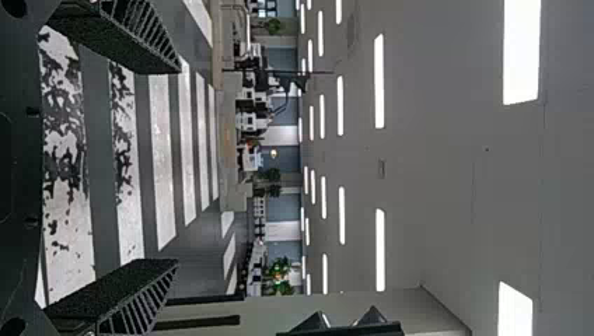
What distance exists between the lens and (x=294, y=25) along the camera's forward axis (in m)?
14.866

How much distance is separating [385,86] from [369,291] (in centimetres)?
259.3

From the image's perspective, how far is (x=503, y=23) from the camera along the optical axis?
6.476ft

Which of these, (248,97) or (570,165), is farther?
(248,97)

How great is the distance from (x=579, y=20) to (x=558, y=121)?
1.630ft

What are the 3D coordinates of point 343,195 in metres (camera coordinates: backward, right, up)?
(-6.825, 1.047, -0.645)

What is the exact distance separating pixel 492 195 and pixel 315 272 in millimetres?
9881

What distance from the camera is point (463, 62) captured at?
7.900 ft

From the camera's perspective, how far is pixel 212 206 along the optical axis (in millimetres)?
5906

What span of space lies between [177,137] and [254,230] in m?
12.833

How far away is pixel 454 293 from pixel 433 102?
5.677 ft

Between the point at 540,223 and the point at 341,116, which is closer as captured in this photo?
the point at 540,223

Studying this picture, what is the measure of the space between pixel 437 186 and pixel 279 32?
1398.6cm

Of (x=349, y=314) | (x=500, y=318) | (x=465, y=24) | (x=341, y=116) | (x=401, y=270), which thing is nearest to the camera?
(x=500, y=318)

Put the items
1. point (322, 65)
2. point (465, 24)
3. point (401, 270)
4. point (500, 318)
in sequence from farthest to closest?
1. point (322, 65)
2. point (401, 270)
3. point (465, 24)
4. point (500, 318)

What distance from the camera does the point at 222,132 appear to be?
7.208m

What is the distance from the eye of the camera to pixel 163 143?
10.975 feet

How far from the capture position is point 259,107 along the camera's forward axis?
1059.5cm

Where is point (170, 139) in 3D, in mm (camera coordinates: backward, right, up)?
(-3557, -1490, 321)

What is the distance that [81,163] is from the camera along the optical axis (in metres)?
1.893

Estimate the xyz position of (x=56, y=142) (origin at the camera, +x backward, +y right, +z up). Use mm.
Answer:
(-1674, -1338, 137)

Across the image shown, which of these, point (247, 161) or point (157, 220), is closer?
point (157, 220)

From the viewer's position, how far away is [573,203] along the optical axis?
1.548 metres
